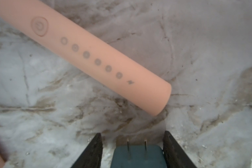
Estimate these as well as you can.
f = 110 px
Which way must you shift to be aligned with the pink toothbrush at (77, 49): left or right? left
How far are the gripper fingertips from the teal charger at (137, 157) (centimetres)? 1.6 centimetres
